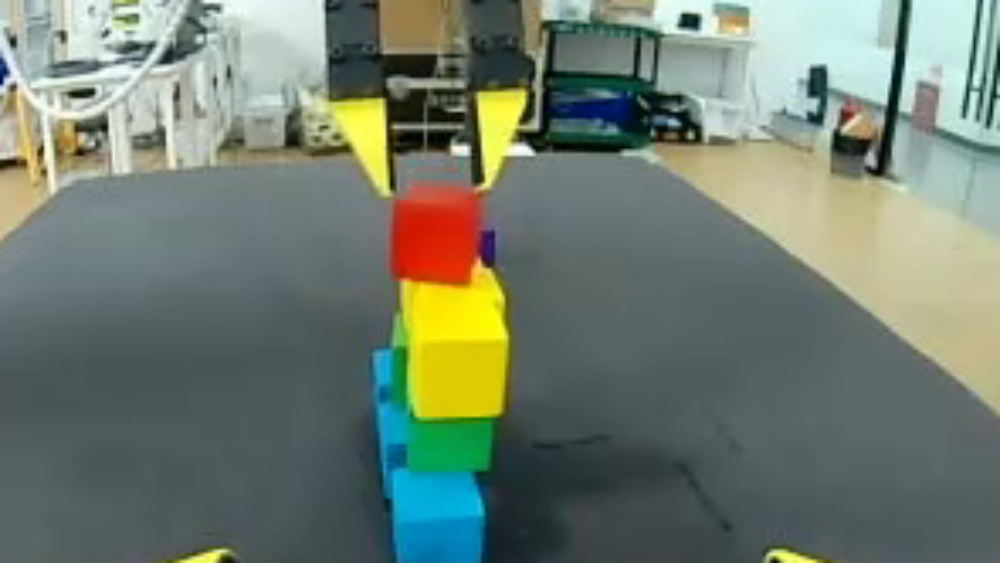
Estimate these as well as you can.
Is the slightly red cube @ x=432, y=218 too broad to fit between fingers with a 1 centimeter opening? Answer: Yep.
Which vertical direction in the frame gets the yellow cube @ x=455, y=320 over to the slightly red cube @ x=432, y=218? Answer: Up.
